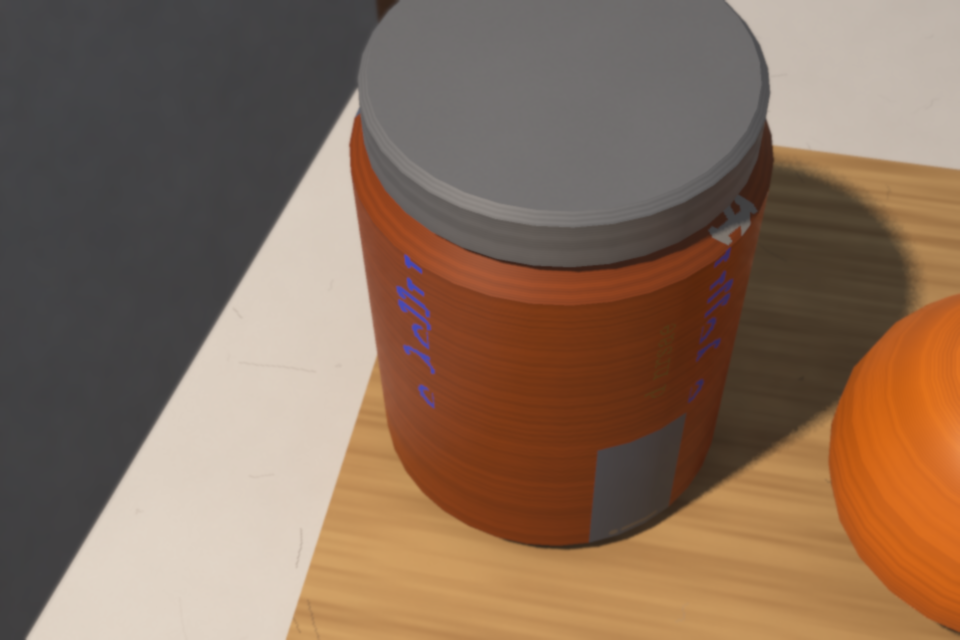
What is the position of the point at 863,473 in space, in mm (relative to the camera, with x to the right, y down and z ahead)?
(83, 33, 278)

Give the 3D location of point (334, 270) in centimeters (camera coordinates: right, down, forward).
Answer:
(-4.3, -1.5, 37.9)

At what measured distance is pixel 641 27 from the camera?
0.257 m

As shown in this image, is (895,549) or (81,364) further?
(81,364)

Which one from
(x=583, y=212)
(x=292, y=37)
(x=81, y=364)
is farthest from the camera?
(x=292, y=37)

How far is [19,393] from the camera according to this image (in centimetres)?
59.5

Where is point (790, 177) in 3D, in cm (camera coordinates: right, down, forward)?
(9.6, -4.4, 39.7)

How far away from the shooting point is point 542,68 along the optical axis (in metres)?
0.250

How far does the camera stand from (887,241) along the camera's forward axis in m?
0.381

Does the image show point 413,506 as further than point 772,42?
No

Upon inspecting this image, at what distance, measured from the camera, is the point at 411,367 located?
0.281m

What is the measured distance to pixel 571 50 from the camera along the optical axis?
25.3 cm

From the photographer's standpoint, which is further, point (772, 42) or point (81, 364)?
point (81, 364)

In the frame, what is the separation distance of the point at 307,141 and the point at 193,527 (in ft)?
1.787

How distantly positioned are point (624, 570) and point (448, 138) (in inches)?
5.15

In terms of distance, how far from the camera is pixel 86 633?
1.022 feet

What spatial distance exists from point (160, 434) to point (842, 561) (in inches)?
7.09

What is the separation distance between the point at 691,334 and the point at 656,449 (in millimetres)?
40

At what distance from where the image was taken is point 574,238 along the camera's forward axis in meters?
0.230

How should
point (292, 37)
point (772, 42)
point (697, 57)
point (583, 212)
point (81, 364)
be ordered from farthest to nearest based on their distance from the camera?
1. point (292, 37)
2. point (81, 364)
3. point (772, 42)
4. point (697, 57)
5. point (583, 212)

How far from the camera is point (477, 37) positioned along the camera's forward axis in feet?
0.841

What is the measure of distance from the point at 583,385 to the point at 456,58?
0.230 ft

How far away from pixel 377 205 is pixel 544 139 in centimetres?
3.7
